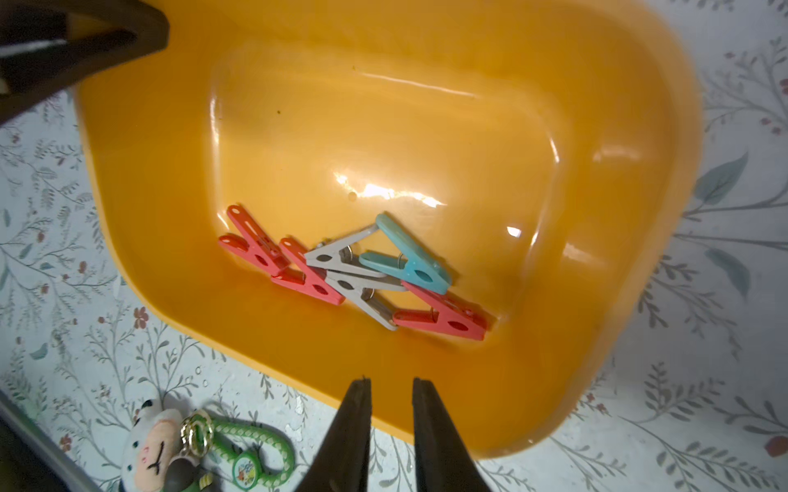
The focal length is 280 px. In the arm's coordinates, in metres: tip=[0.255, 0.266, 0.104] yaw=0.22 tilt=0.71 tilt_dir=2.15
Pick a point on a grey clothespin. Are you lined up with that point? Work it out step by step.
Grey clothespin: at (357, 288)
Where the gripper would land if lowered straight down: (428, 357)
Gap right in the picture ≈ -0.044 m
Gap up in the picture ≈ 0.037 m
Picture right, in the arm's axes = (cos(yaw), sin(yaw)) = (cos(0.22), sin(0.22)) = (0.976, 0.218)
Picture up, in the arm's axes = (-sin(yaw), cos(yaw)) = (-0.218, 0.976)
Move = gap right × picture right + gap up × picture up = -0.044 × (0.976, 0.218) + 0.037 × (-0.218, 0.976) = (-0.051, 0.027) m
New position = tip + move = (0.255, 0.266) + (-0.051, 0.027) = (0.204, 0.293) m
Length of the move = √((-0.051)² + 0.027²) = 0.058 m
Lined up (within 0.02 m)? 0.058 ≥ 0.02, so no
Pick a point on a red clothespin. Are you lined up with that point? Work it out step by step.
Red clothespin: at (455, 320)
Where the gripper would land if lowered straight down: (428, 357)
Gap right in the picture ≈ 0.017 m
Gap up in the picture ≈ 0.020 m
Picture right, in the arm's axes = (cos(yaw), sin(yaw)) = (cos(0.22), sin(0.22)) = (0.976, 0.218)
Picture up, in the arm's axes = (-sin(yaw), cos(yaw)) = (-0.218, 0.976)
Move = gap right × picture right + gap up × picture up = 0.017 × (0.976, 0.218) + 0.020 × (-0.218, 0.976) = (0.012, 0.023) m
New position = tip + move = (0.255, 0.266) + (0.012, 0.023) = (0.267, 0.289) m
Length of the move = √(0.012² + 0.023²) = 0.026 m
Lined up (within 0.02 m)? 0.026 ≥ 0.02, so no
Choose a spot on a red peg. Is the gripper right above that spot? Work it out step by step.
Red peg: at (308, 281)
Where the gripper would land if lowered straight down: (428, 357)
Gap right in the picture ≈ -0.080 m
Gap up in the picture ≈ 0.041 m
Picture right, in the arm's axes = (cos(yaw), sin(yaw)) = (cos(0.22), sin(0.22)) = (0.976, 0.218)
Picture up, in the arm's axes = (-sin(yaw), cos(yaw)) = (-0.218, 0.976)
Move = gap right × picture right + gap up × picture up = -0.080 × (0.976, 0.218) + 0.041 × (-0.218, 0.976) = (-0.087, 0.023) m
New position = tip + move = (0.255, 0.266) + (-0.087, 0.023) = (0.168, 0.289) m
Length of the move = √((-0.087)² + 0.023²) = 0.090 m
Lined up (within 0.02 m)? 0.090 ≥ 0.02, so no
